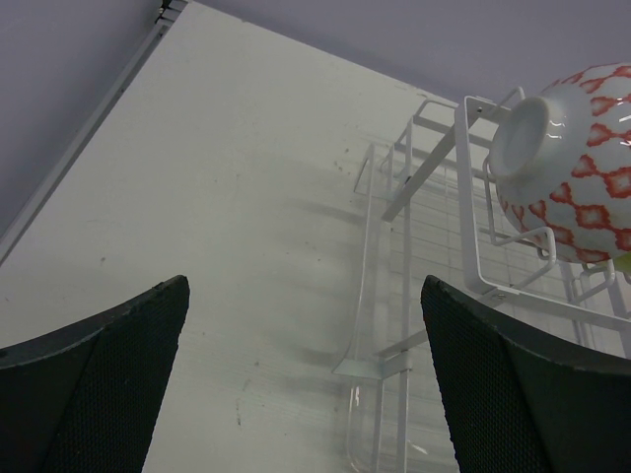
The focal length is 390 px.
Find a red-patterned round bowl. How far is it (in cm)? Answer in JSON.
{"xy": [559, 157], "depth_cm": 19.8}
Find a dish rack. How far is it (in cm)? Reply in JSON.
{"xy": [435, 222], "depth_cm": 54.4}
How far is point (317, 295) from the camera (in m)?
0.445
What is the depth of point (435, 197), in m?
0.567
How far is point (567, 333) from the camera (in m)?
0.514
